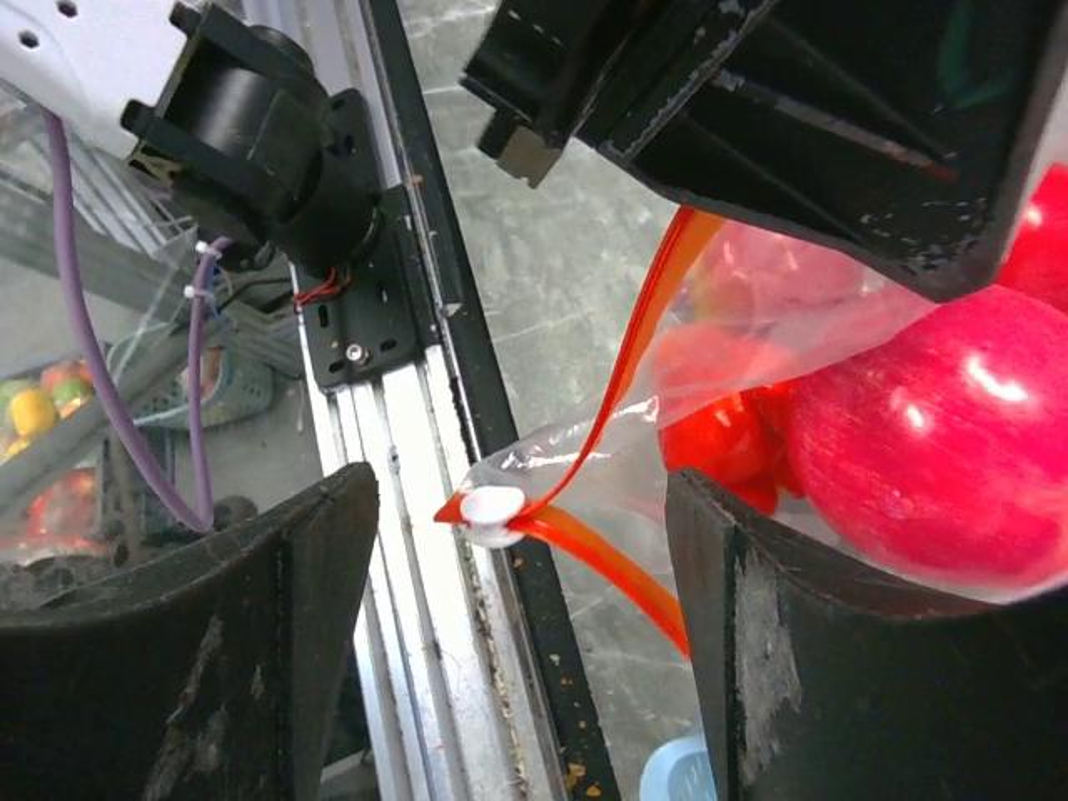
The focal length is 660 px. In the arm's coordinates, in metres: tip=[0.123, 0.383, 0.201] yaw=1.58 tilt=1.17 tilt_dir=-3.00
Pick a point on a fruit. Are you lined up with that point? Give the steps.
Fruit: pixel (925, 443)
Where the gripper would land, going straight down: (654, 526)
Offset right in the picture ≈ 0.087 m
Offset up in the picture ≈ 0.006 m
Picture right, in the arm's axes = (cos(yaw), sin(yaw)) = (cos(1.58), sin(1.58)) = (-0.009, 1.000)
Picture up, in the arm's axes = (-sin(yaw), cos(yaw)) = (-1.000, -0.009)
Move = offset right * picture right + offset up * picture up = 0.087 * (-0.009, 1.000) + 0.006 * (-1.000, -0.009) = (-0.007, 0.087) m
Goal = tip + move = (0.123, 0.383) + (-0.007, 0.087) = (0.116, 0.470) m
Length of the move = sqrt((-0.007)^2 + 0.087^2) = 0.087 m
Lined up (within 0.02 m)? 0.087 >= 0.02, so no
